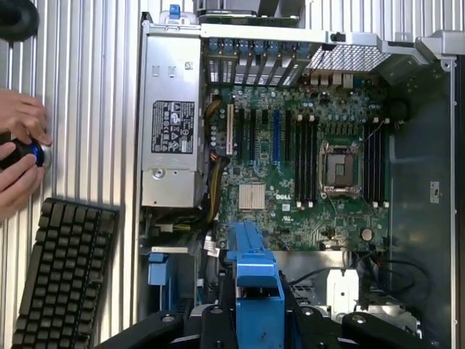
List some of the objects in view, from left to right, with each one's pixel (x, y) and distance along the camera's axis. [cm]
1. black object: [42, 153], 48.5 cm
2. black keyboard: [73, 248], 46.5 cm
3. black RAM slot: [240, 127], 49.6 cm
4. black RAM slot: [253, 113], 49.7 cm
5. black RAM slot: [264, 113], 49.4 cm
6. black RAM slot: [288, 114], 49.9 cm
7. black RAM slot: [298, 124], 50.3 cm
8. black RAM slot: [304, 150], 50.2 cm
9. green motherboard: [308, 166], 50.1 cm
10. black RAM slot: [313, 125], 50.2 cm
11. CPU socket: [340, 168], 50.6 cm
12. black RAM slot: [368, 150], 50.9 cm
13. black RAM slot: [376, 135], 51.0 cm
14. black RAM slot: [383, 130], 51.0 cm

